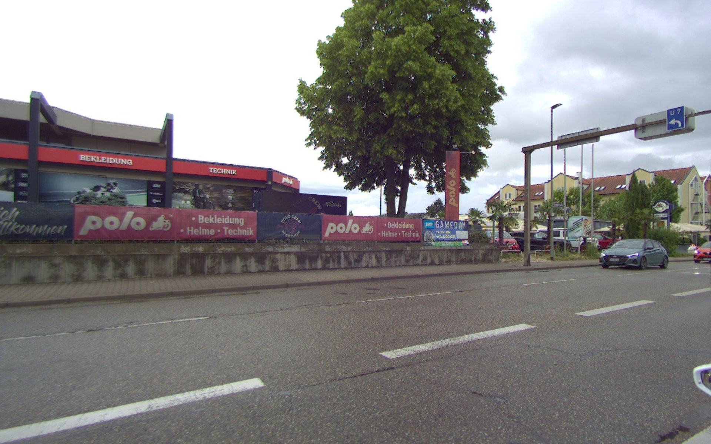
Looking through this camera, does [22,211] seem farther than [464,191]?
No

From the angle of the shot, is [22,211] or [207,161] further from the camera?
[207,161]

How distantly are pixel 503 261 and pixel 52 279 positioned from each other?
17418 millimetres

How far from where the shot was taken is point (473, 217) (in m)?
35.4

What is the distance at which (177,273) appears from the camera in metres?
11.1

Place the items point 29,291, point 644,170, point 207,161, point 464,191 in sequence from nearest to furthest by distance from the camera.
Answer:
point 29,291, point 464,191, point 207,161, point 644,170

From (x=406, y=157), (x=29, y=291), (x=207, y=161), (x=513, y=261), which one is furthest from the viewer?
(x=207, y=161)

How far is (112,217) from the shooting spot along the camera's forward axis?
10.4 meters

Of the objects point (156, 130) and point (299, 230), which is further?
point (156, 130)

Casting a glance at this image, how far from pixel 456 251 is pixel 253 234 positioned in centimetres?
967

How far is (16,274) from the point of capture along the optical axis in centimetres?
918

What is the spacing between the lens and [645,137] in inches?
556

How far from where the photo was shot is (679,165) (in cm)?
6666

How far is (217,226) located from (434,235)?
31.4ft

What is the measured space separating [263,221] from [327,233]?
253 cm

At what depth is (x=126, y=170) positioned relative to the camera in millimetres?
24595

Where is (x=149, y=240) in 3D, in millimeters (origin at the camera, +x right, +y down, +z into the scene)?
(-6268, 451, 10956)

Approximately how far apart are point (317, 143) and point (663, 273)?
655 inches

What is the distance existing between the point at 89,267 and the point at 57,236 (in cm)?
110

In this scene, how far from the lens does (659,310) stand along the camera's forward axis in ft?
22.4

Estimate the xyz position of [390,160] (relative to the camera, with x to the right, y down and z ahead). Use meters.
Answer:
(2.04, -3.90, 22.87)

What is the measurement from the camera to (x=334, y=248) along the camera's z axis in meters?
13.9

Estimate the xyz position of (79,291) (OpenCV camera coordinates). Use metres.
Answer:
(-6.47, 1.48, 8.48)
